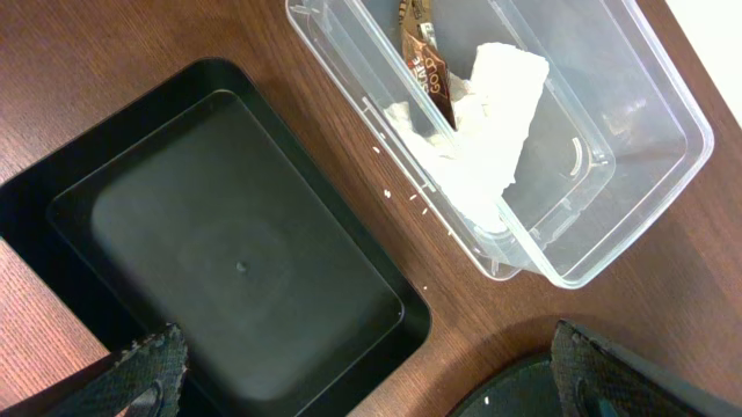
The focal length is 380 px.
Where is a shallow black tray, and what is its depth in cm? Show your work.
Position in the image: (179, 221)
Opposite edges: (111, 349), (324, 179)
Span in the image = √((324 − 111)² + (349 − 179)²) = 273 px
True span ≈ 19.4 cm
Depth = focal length × true span / span in the image = 380 × 19.4 / 273 = 27.0 cm
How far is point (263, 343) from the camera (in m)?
0.309
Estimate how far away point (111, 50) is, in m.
0.292
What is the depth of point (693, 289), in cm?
41.6
